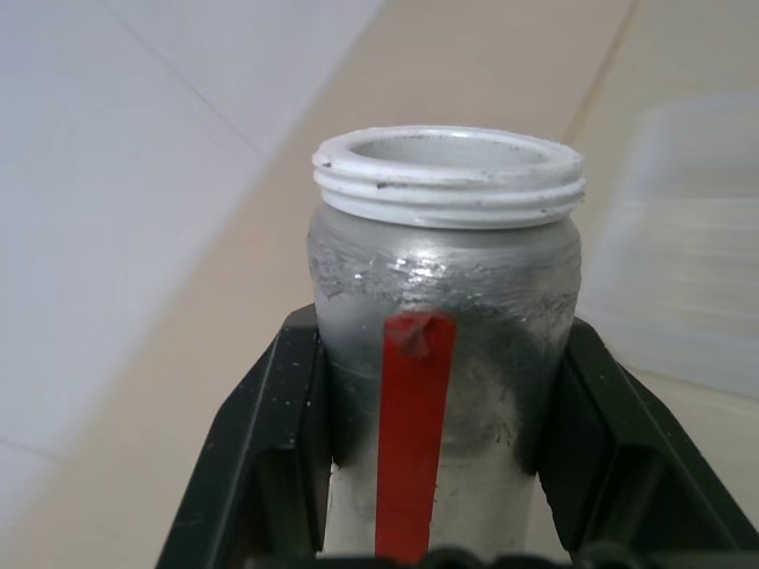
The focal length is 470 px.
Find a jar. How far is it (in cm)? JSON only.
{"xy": [445, 296], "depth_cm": 5.9}
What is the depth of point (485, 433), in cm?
6.7
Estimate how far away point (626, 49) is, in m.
0.295
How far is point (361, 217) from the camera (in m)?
0.063
